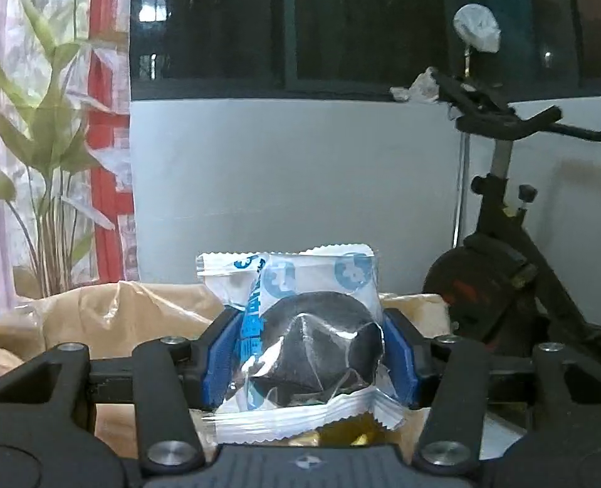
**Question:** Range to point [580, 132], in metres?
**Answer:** Along the camera's viewing axis, point [580, 132] is 1.1 m out.

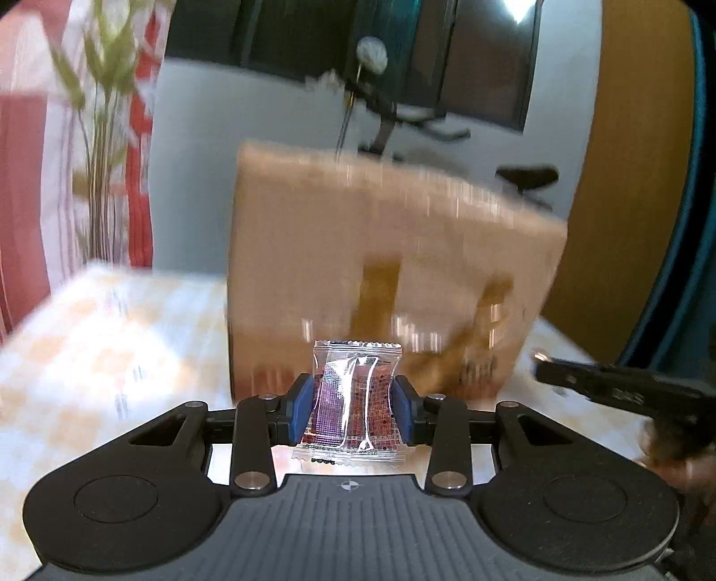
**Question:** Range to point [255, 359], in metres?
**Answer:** Along the camera's viewing axis, point [255, 359] is 0.3 m out.

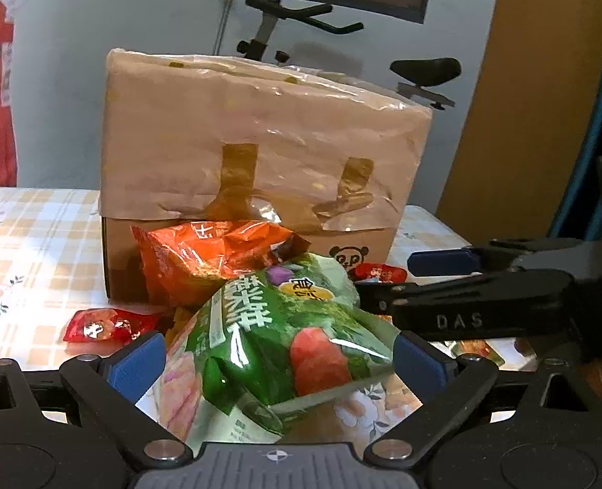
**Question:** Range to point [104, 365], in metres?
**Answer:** Along the camera's viewing axis, point [104, 365] is 0.1 m out.

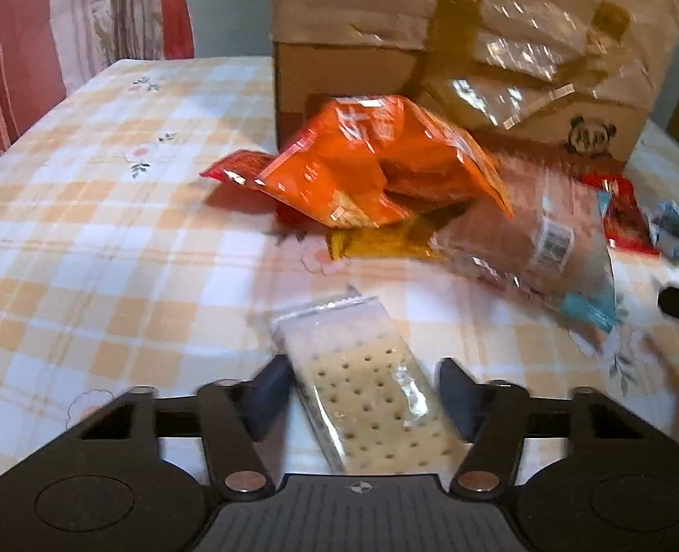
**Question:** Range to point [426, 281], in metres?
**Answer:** Along the camera's viewing axis, point [426, 281] is 0.2 m out.

